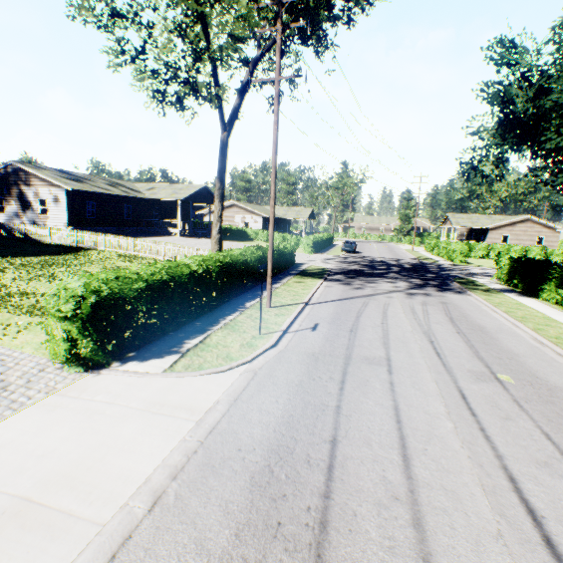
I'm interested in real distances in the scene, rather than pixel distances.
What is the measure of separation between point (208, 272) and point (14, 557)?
9.79 m

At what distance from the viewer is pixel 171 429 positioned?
18.6 ft

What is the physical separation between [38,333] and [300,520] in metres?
9.01

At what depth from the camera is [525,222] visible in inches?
1978

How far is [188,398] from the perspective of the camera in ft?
21.9

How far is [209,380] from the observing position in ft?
24.4

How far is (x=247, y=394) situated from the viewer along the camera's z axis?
6.95m

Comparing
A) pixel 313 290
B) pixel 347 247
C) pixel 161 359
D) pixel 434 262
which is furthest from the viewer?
pixel 347 247

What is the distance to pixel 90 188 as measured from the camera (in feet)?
99.1

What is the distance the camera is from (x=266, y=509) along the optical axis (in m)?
4.20

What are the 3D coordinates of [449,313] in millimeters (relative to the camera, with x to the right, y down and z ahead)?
(7697, 1450, 14351)

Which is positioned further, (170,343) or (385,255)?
(385,255)

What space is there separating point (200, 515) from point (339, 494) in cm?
186

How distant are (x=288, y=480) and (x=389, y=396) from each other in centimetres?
335

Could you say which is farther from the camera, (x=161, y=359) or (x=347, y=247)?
(x=347, y=247)

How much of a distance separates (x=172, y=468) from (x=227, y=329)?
19.8 ft

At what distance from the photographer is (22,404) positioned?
249 inches

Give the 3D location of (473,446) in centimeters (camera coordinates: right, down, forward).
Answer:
(337, 289, 553)

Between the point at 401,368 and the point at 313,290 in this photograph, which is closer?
the point at 401,368

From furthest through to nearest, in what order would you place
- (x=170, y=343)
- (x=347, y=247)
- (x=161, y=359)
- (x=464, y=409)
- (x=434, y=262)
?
(x=347, y=247) → (x=434, y=262) → (x=170, y=343) → (x=161, y=359) → (x=464, y=409)

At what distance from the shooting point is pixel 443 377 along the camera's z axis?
26.6 feet

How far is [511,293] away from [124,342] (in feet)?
69.7

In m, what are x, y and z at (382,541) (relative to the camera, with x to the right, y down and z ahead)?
(1.21, 3.11, 3.83)
